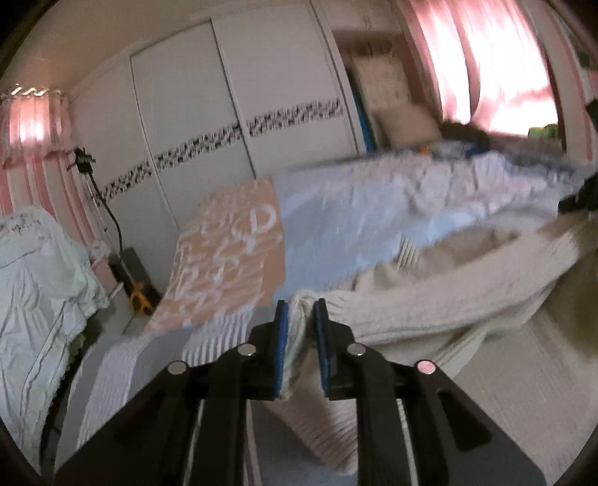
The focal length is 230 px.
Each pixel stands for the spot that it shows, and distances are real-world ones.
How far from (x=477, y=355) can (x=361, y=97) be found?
8.464 feet

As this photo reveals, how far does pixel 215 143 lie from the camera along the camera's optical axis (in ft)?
6.221

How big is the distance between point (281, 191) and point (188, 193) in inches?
50.43

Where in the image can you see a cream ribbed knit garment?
[430, 299]

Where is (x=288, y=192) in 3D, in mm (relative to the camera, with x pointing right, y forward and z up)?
(-56, 1198, 282)

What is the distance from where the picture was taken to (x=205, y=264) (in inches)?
36.10

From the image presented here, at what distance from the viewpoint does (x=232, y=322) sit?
0.297 m

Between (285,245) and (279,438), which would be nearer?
(279,438)

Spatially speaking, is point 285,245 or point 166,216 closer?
point 285,245

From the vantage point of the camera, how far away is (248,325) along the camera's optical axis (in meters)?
0.272

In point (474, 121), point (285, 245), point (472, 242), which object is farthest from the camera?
point (474, 121)

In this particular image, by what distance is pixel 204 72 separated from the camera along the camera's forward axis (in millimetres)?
1581

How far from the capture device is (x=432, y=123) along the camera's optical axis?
1.823m

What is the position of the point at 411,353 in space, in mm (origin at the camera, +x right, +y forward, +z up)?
(91, 155, -87)

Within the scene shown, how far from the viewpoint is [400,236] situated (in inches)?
19.73

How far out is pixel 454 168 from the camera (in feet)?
3.166

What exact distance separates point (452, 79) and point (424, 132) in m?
0.665

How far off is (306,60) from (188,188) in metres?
1.700
